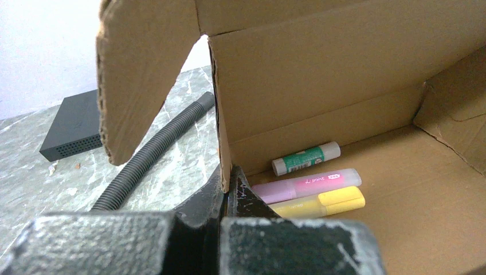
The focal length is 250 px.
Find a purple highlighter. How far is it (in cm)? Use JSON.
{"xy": [287, 189], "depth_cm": 26.2}
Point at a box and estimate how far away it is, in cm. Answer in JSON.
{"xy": [356, 73], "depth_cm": 17.7}
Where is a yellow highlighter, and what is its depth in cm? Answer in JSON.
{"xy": [326, 203], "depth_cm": 24.2}
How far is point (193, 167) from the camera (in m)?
0.329
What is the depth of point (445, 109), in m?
0.276
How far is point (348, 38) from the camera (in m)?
0.127
